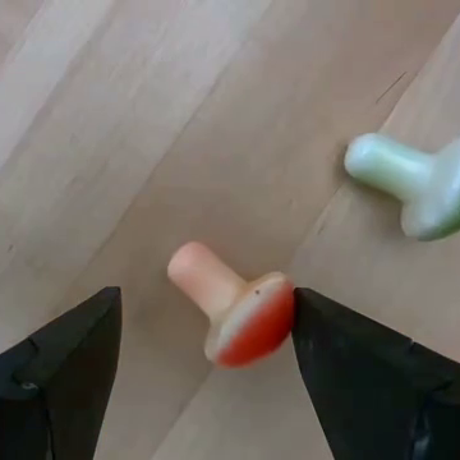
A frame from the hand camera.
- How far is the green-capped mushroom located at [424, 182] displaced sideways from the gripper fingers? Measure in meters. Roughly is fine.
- 0.05 meters right
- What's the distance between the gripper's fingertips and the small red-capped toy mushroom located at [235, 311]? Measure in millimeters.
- 15 millimeters
